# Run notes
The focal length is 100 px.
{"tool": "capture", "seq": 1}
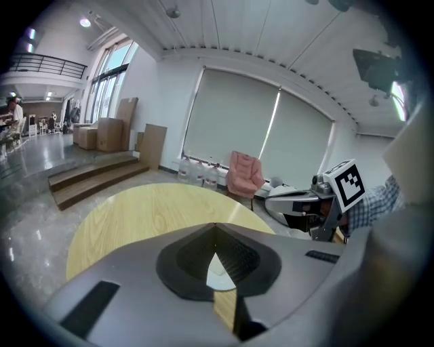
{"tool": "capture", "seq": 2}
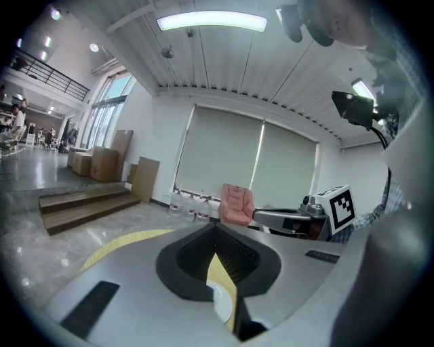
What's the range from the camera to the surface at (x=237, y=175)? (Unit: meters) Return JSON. {"estimate_m": 2.11}
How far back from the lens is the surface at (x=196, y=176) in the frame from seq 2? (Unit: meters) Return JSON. {"estimate_m": 2.13}
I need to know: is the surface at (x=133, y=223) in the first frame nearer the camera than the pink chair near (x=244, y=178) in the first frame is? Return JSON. {"estimate": true}
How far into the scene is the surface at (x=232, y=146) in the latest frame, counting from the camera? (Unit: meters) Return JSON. {"estimate_m": 2.12}
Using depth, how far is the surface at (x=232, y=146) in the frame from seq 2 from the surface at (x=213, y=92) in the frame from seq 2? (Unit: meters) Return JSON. {"estimate_m": 1.27}
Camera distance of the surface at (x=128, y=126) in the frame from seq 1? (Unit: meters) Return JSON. {"estimate_m": 1.70}
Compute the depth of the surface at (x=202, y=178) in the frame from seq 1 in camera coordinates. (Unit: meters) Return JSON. {"estimate_m": 1.90}
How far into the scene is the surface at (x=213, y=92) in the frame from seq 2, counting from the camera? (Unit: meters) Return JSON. {"estimate_m": 1.85}
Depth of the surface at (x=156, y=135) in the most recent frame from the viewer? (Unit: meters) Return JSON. {"estimate_m": 2.02}
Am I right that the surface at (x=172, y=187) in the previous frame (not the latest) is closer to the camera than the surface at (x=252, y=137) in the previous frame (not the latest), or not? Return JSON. {"estimate": true}
